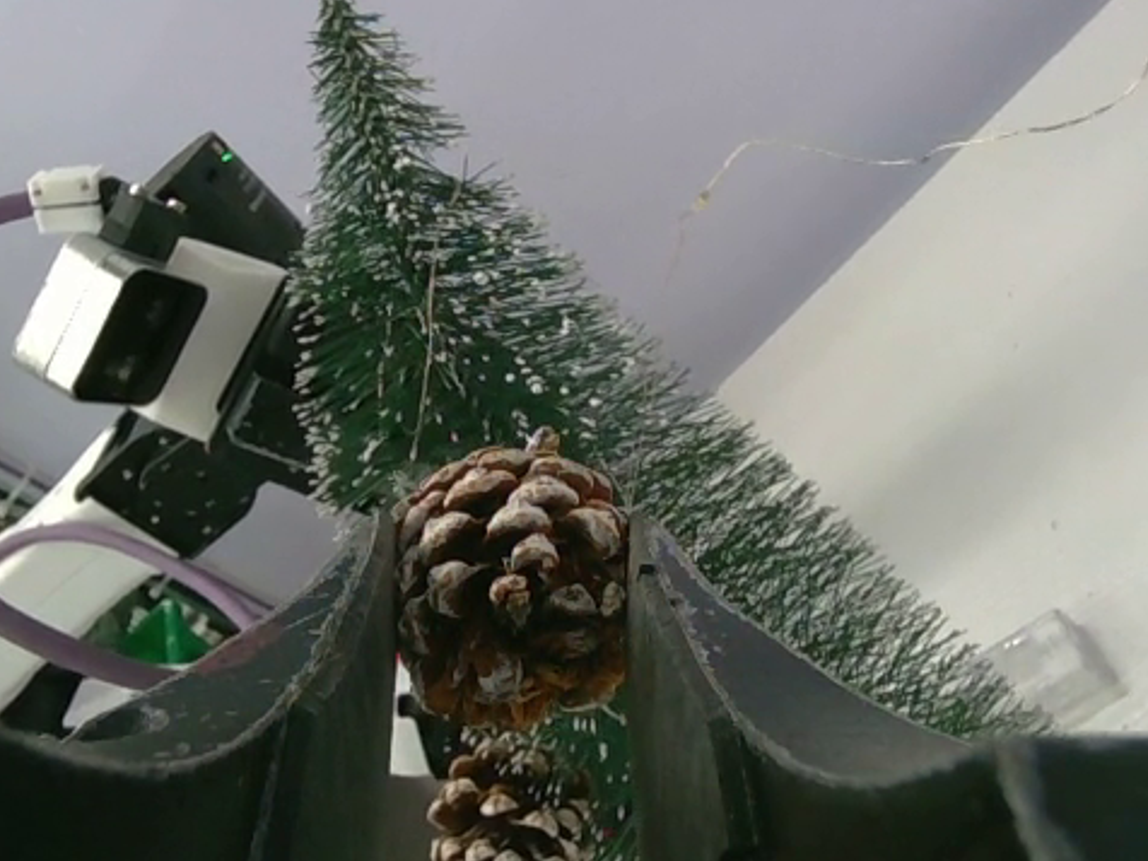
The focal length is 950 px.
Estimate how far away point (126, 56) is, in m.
0.62
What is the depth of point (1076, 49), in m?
0.61
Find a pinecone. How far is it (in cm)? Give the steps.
Location: (510, 534)
Endpoints: (509, 450), (517, 728)
Size in the image = √((517 - 509)² + (728 - 450)²) = 278 px
Real size ≈ 4.2 cm
Distance from the camera = focal length × real size / size in the image = 950 × 4.2 / 278 = 14.4 cm
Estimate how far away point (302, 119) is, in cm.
65.4
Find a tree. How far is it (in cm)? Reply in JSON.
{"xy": [457, 336], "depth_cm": 21.1}
